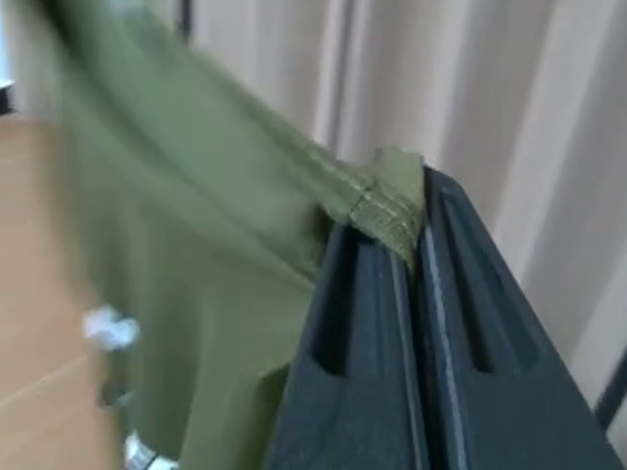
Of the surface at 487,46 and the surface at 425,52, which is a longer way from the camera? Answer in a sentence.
The surface at 425,52 sits farther back.

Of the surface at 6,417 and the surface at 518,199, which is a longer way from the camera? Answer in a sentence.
The surface at 6,417 sits farther back.

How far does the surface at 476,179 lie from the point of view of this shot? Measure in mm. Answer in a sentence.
It's about 851 mm away.

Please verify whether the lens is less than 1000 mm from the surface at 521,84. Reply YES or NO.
YES.

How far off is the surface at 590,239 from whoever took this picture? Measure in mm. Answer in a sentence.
It's about 800 mm away.

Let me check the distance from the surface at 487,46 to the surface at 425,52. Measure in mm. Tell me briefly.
Just about 134 mm.

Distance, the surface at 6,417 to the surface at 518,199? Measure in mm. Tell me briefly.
roughly 942 mm

